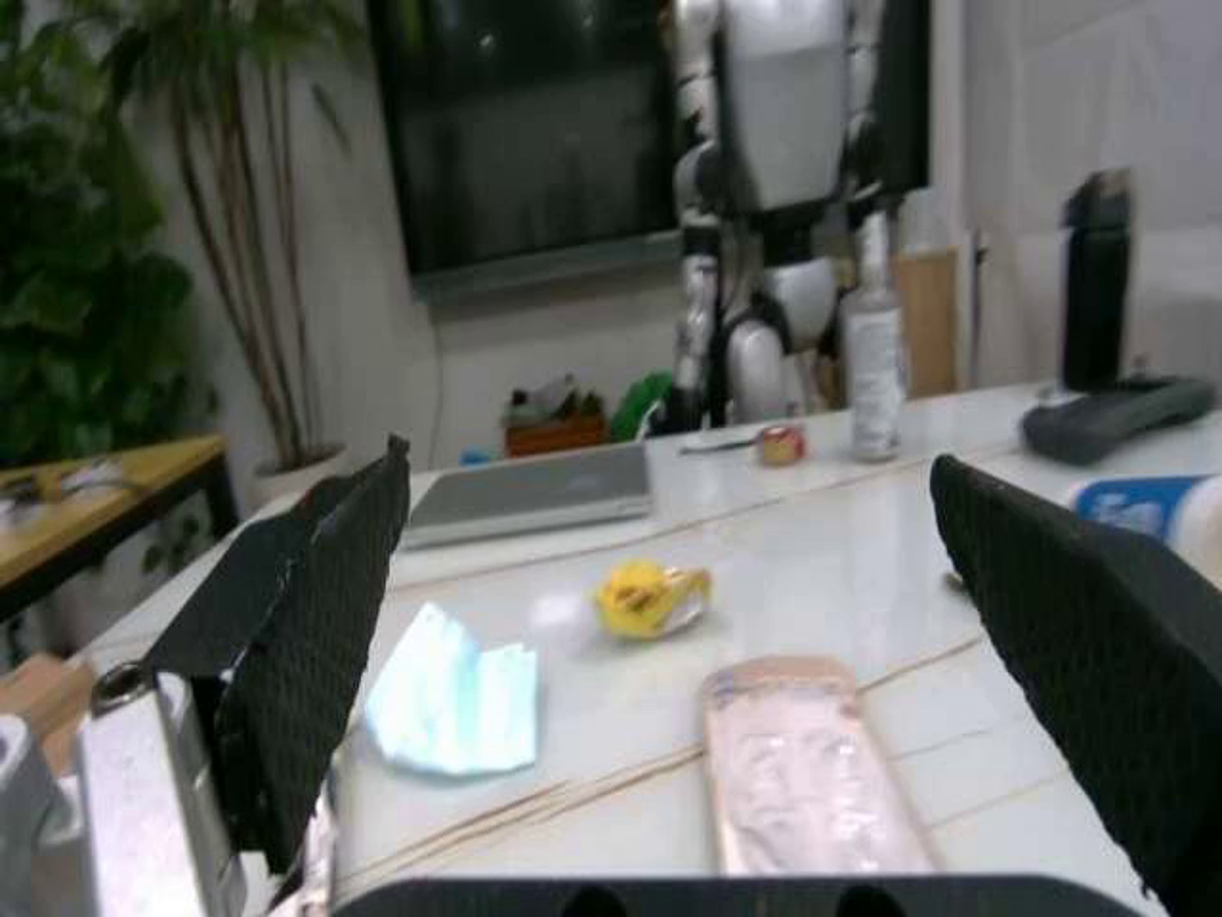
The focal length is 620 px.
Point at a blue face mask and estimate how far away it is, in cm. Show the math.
Pixel: (451, 705)
Opposite edges: (383, 670), (536, 740)
Span in the image = √((536 − 383)² + (740 − 670)²) = 168 px
Physical span ≈ 12.5 cm
Depth = focal length × physical span / span in the image = 620 × 12.5 / 168 = 46.1 cm
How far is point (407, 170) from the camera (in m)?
2.36
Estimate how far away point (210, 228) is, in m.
2.38
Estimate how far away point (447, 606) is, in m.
0.63
